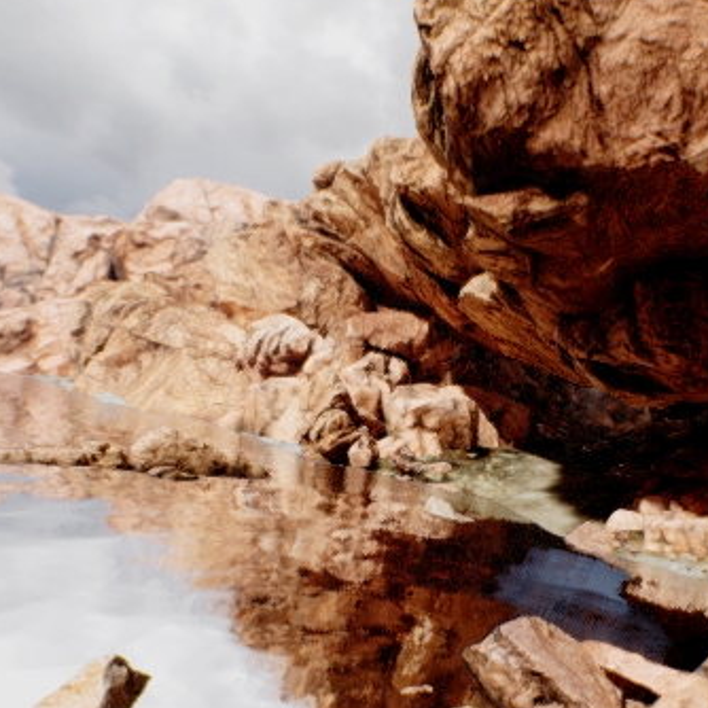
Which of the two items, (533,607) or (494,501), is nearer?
(533,607)

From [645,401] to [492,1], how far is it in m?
26.0

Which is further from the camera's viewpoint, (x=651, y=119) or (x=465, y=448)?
(x=465, y=448)

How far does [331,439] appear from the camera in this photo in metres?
60.7

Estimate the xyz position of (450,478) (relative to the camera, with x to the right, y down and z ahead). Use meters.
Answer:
(9.01, 11.63, 61.05)

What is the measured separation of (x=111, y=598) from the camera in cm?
2043

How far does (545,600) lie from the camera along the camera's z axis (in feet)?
90.7

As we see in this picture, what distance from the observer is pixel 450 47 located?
38.4m

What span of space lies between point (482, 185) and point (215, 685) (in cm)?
3240

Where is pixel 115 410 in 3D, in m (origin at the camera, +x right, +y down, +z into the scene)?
(-24.46, 6.44, 73.89)

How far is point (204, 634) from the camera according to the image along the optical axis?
1871 centimetres

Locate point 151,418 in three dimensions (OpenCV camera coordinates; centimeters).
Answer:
(-2030, 712, 7177)

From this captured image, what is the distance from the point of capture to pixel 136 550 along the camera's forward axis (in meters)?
25.8

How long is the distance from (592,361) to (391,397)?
87.1ft

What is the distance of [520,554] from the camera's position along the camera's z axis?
36.3 metres

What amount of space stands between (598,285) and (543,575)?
1907 centimetres

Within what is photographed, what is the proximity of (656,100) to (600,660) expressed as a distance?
85.0ft

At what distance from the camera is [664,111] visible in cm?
3280

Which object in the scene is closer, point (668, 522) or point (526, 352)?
point (668, 522)

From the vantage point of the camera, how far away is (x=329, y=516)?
1492 inches

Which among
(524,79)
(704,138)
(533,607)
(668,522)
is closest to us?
(533,607)

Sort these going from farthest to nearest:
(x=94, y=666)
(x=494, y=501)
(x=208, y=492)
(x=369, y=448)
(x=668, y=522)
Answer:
(x=369, y=448) → (x=494, y=501) → (x=668, y=522) → (x=208, y=492) → (x=94, y=666)

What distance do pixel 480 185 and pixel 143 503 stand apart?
83.7 feet
